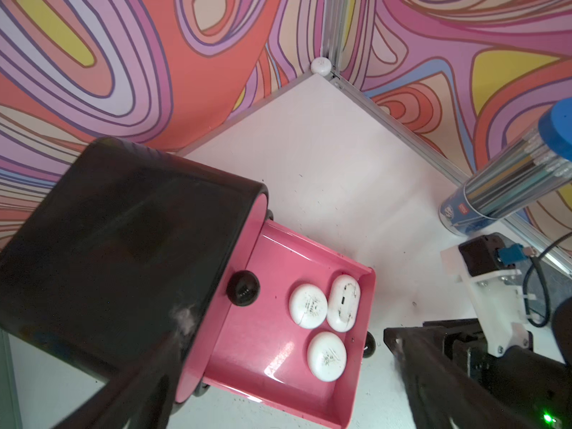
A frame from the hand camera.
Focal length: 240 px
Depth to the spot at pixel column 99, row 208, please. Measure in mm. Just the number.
226
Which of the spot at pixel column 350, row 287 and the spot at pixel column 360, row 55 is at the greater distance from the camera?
spot at pixel column 360, row 55
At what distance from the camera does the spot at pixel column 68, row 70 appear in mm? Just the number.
326
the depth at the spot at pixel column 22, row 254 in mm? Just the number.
212
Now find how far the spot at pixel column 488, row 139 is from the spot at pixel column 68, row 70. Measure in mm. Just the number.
667
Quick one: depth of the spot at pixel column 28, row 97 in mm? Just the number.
318
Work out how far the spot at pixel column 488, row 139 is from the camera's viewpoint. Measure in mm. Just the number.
423
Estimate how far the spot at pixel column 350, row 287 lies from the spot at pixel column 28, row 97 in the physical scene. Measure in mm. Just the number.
485
